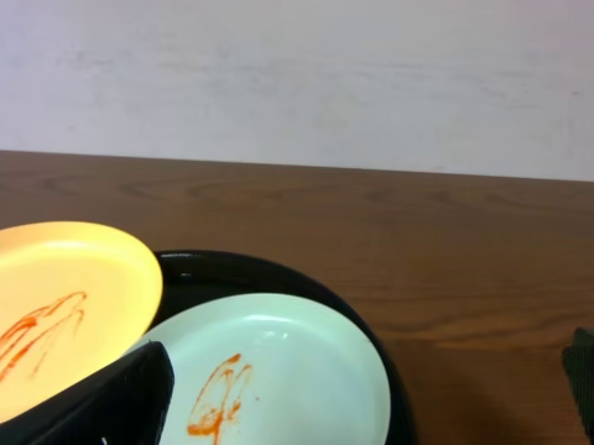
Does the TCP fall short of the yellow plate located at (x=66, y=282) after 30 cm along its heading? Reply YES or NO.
NO.

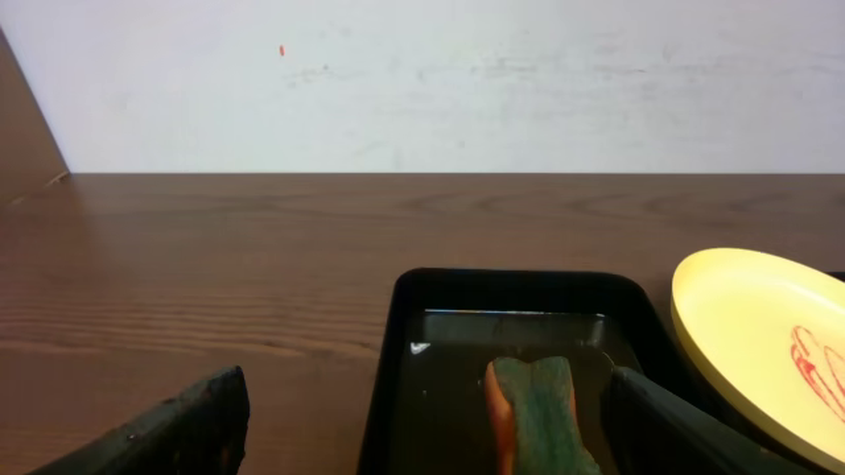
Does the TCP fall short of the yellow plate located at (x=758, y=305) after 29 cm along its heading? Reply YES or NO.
NO.

